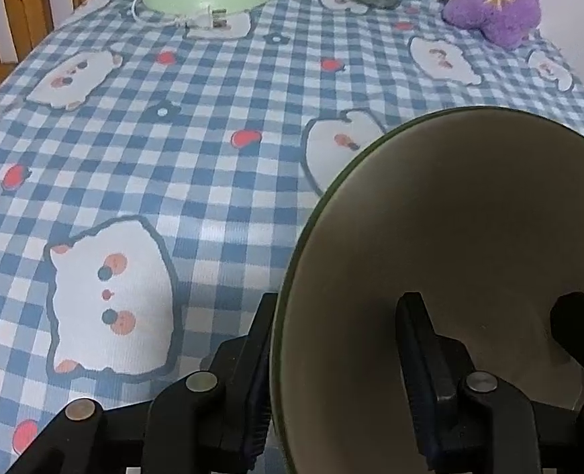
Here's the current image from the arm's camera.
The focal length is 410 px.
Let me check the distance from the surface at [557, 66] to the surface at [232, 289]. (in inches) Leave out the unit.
20.1
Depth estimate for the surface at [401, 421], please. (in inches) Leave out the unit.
4.6
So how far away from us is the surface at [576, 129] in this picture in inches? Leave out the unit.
14.7
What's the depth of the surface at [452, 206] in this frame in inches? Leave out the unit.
4.6
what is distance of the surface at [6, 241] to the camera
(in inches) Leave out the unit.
8.8
